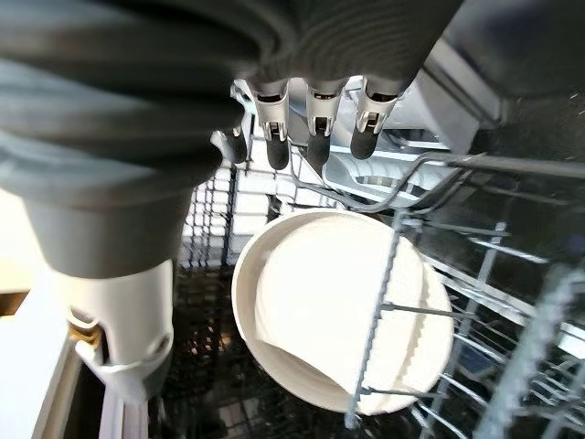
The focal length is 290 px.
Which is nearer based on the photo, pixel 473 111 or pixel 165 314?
pixel 165 314

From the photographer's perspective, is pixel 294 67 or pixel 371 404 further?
pixel 371 404

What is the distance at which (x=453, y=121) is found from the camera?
0.743ft

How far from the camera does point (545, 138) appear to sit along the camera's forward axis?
214 mm

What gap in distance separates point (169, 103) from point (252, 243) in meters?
0.274

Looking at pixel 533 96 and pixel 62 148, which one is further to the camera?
pixel 533 96

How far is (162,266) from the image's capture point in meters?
0.067

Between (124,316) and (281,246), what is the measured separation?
0.272m

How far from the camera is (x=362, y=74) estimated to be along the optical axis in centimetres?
8.6

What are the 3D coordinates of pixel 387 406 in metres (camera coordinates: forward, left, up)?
(0.259, -0.097, -0.155)

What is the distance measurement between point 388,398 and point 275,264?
173mm

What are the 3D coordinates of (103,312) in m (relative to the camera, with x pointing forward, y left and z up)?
(0.065, 0.039, -0.018)

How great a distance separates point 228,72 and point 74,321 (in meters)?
0.062

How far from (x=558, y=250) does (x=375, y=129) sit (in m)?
0.196

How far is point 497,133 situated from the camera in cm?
23.8

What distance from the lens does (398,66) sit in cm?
8.4

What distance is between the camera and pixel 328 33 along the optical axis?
6.5cm

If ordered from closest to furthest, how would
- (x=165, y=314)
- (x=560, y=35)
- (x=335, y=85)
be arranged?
(x=165, y=314) < (x=335, y=85) < (x=560, y=35)

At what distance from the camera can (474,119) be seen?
233 mm

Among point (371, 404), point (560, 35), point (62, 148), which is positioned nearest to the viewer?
point (62, 148)

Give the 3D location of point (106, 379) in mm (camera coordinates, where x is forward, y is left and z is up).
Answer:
(77, 46, -39)

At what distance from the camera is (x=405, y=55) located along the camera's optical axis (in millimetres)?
79

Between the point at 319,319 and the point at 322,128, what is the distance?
224 mm
